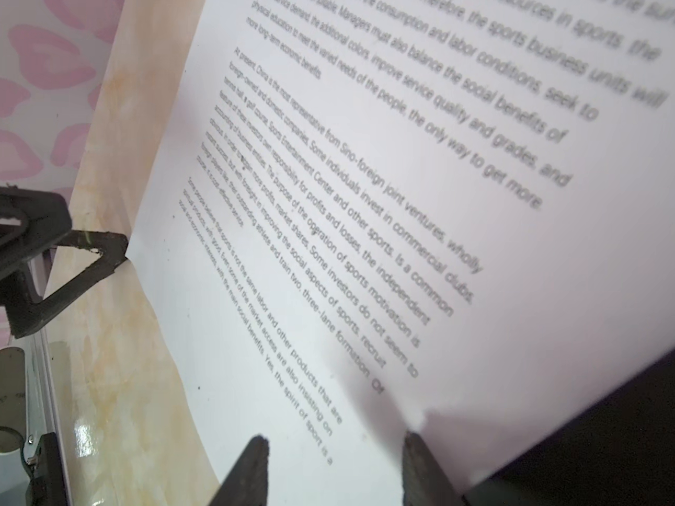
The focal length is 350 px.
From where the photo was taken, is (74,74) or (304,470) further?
(74,74)

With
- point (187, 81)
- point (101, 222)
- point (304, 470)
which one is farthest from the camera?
point (101, 222)

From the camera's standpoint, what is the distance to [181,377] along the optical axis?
0.597 feet

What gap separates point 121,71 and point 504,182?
28.1 centimetres

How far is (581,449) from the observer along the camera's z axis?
74 mm

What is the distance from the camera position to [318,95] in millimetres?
126

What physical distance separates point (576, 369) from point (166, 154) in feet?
0.693

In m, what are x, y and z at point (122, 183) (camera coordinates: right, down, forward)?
(-0.152, -0.046, 0.245)

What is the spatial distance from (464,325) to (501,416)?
0.069 ft

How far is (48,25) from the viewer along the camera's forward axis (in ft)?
1.004

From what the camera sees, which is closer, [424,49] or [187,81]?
[424,49]

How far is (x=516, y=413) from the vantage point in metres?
0.082

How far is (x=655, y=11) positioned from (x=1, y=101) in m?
0.464

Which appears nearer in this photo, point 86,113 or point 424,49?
point 424,49

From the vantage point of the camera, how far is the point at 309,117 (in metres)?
0.129

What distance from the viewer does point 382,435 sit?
0.342 feet

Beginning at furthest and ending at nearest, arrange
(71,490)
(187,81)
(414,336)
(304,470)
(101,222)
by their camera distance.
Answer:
(71,490) → (101,222) → (187,81) → (304,470) → (414,336)

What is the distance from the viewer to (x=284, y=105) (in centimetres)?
13.8

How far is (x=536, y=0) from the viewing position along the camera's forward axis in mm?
83

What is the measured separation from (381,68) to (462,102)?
30 mm

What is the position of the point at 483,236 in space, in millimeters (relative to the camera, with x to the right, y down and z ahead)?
(37, -4, 88)

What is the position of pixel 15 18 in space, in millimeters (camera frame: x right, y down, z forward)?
(-272, -186, 293)

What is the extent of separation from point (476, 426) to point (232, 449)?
109 millimetres
